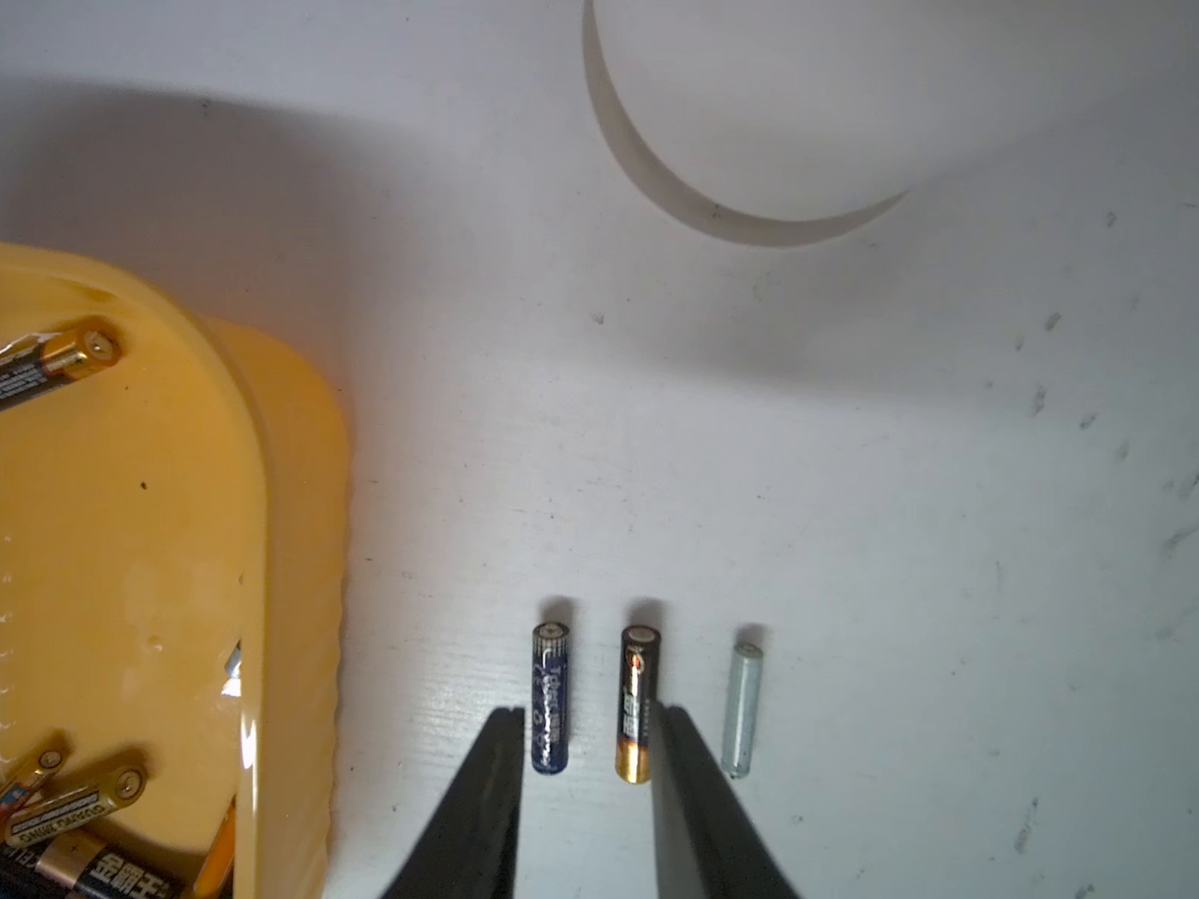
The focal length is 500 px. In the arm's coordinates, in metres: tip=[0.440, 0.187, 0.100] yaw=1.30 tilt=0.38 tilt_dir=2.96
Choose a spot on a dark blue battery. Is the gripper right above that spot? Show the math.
Dark blue battery: at (552, 634)
Spot straight below the gripper: (590, 574)
Error right in the picture ≈ -0.014 m
Error up in the picture ≈ -0.018 m
Picture right, in the arm's axes = (cos(yaw), sin(yaw)) = (cos(1.30), sin(1.30)) = (0.267, 0.964)
Picture up, in the arm's axes = (-sin(yaw), cos(yaw)) = (-0.964, 0.267)
Move = error right * picture right + error up * picture up = -0.014 * (0.267, 0.964) + (-0.018) * (-0.964, 0.267) = (0.014, -0.018) m
Goal = tip + move = (0.440, 0.187) + (0.014, -0.018) = (0.454, 0.169) m
Length of the move = sqrt(0.014^2 + (-0.018)^2) = 0.023 m
Lined up (within 0.02 m)? 0.023 >= 0.02, so no
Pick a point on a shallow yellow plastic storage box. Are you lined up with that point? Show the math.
Shallow yellow plastic storage box: at (112, 529)
Spot straight below the gripper: (590, 574)
Error right in the picture ≈ -0.176 m
Error up in the picture ≈ 0.013 m
Picture right, in the arm's axes = (cos(yaw), sin(yaw)) = (cos(1.30), sin(1.30)) = (0.267, 0.964)
Picture up, in the arm's axes = (-sin(yaw), cos(yaw)) = (-0.964, 0.267)
Move = error right * picture right + error up * picture up = -0.176 * (0.267, 0.964) + 0.013 * (-0.964, 0.267) = (-0.060, -0.166) m
Goal = tip + move = (0.440, 0.187) + (-0.060, -0.166) = (0.380, 0.021) m
Length of the move = sqrt((-0.060)^2 + (-0.166)^2) = 0.177 m
Lined up (within 0.02 m)? 0.177 >= 0.02, so no
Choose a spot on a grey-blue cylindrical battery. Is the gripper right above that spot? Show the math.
Grey-blue cylindrical battery: at (747, 660)
Spot straight below the gripper: (590, 574)
Error right in the picture ≈ 0.055 m
Error up in the picture ≈ -0.025 m
Picture right, in the arm's axes = (cos(yaw), sin(yaw)) = (cos(1.30), sin(1.30)) = (0.267, 0.964)
Picture up, in the arm's axes = (-sin(yaw), cos(yaw)) = (-0.964, 0.267)
Move = error right * picture right + error up * picture up = 0.055 * (0.267, 0.964) + (-0.025) * (-0.964, 0.267) = (0.039, 0.046) m
Goal = tip + move = (0.440, 0.187) + (0.039, 0.046) = (0.479, 0.233) m
Length of the move = sqrt(0.039^2 + 0.046^2) = 0.060 m
Lined up (within 0.02 m)? 0.060 >= 0.02, so no
